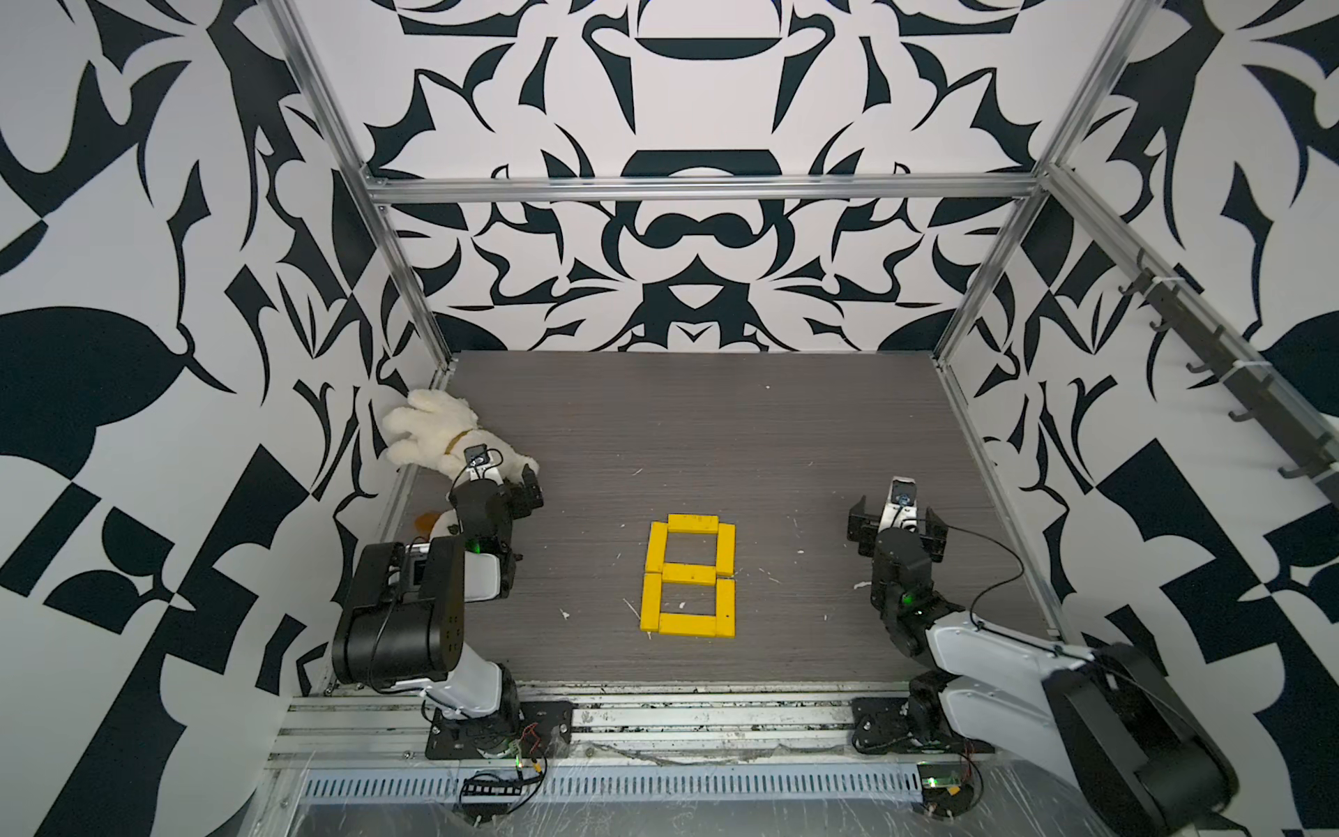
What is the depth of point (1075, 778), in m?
0.475
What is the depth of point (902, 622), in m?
0.675
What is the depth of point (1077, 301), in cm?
87.6
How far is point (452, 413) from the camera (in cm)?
100.4
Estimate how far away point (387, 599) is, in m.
0.518
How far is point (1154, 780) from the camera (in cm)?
41.7
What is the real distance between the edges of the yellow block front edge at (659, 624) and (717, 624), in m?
0.092
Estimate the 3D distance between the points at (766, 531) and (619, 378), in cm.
50.7
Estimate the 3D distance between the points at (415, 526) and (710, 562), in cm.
52.4
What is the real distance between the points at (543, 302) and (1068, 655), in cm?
105.4
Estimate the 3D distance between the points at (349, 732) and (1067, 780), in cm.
88.9
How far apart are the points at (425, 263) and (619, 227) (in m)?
0.403
